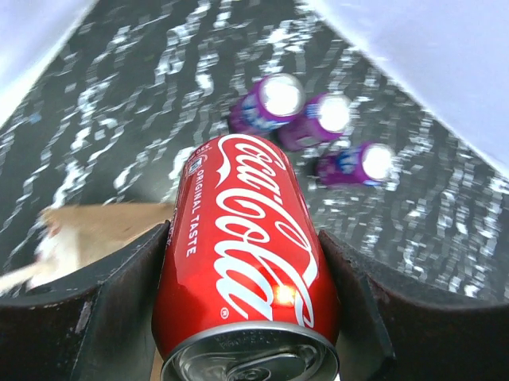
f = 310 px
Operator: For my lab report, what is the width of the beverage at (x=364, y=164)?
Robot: 2 inches.
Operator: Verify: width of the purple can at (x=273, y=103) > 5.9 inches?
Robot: No.
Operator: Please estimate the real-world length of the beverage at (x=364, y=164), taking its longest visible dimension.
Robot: 5 inches.
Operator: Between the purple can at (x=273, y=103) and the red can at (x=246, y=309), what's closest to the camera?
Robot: The red can.
